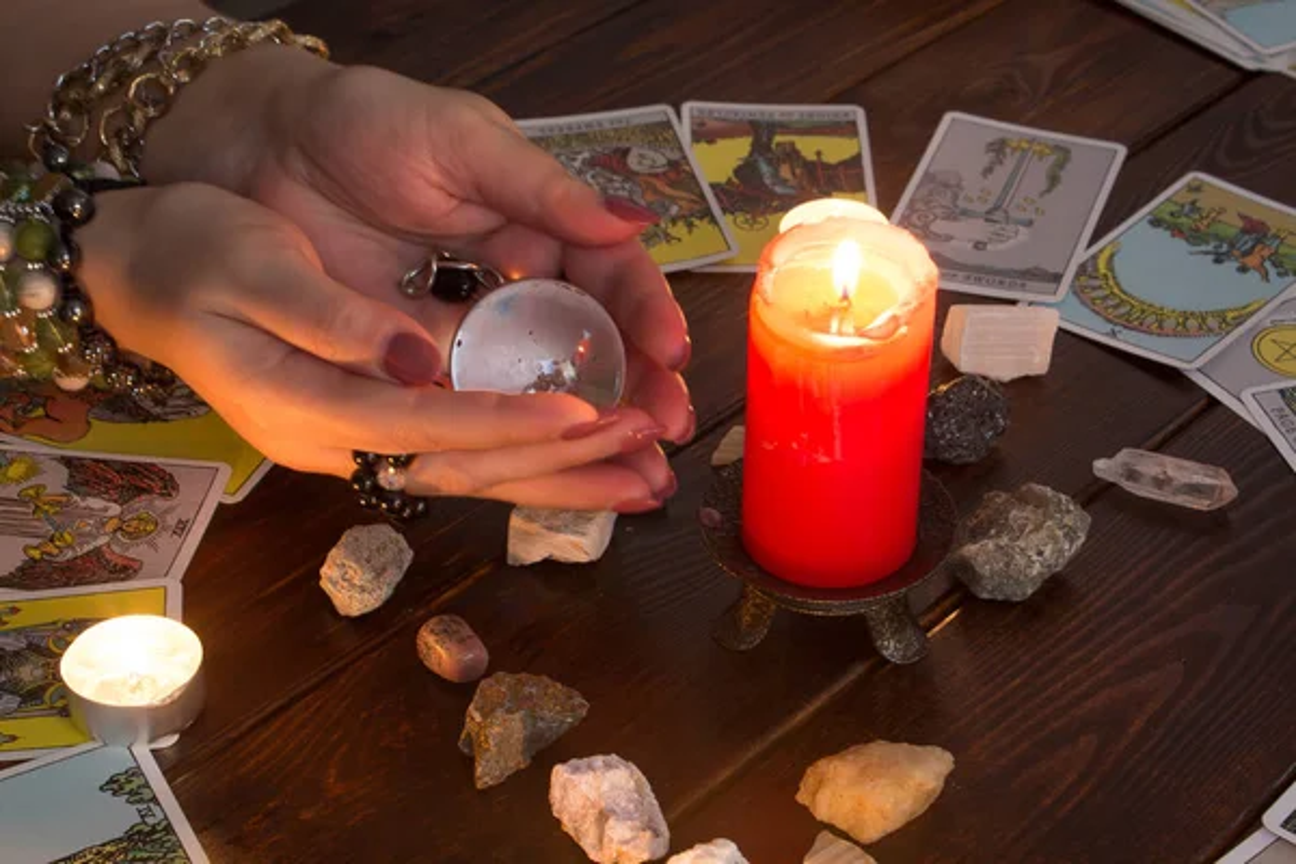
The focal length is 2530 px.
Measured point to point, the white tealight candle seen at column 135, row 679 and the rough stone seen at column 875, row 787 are 22 cm apart.
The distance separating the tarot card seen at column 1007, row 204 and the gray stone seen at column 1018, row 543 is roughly 23 cm.
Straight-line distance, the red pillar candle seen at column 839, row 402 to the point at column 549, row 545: 13 cm.
